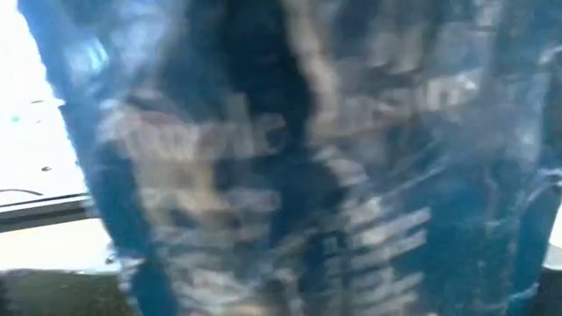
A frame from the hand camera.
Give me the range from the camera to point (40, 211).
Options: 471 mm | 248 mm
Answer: 248 mm
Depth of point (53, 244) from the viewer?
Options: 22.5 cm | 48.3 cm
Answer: 22.5 cm
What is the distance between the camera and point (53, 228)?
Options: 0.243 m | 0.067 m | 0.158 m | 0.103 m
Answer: 0.243 m
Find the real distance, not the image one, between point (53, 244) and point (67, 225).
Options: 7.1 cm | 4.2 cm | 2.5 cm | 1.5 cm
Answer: 2.5 cm
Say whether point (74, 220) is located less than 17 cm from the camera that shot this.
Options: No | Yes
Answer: No
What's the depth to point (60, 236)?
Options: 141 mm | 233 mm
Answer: 233 mm
